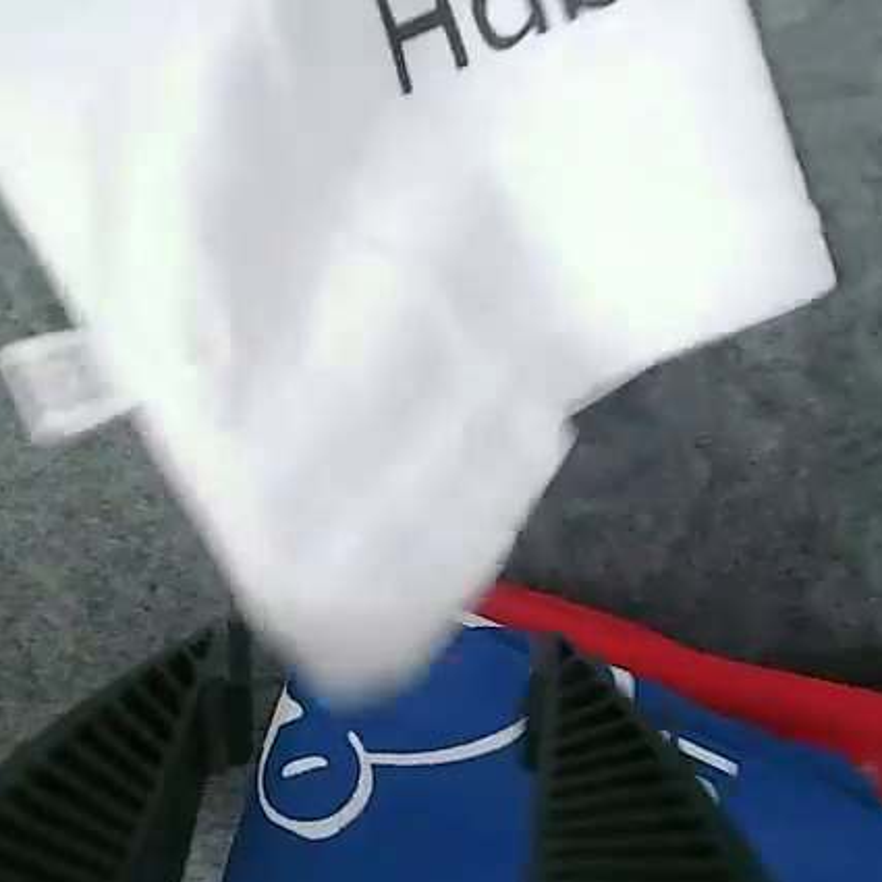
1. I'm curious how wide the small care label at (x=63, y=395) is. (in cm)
2.1 cm.
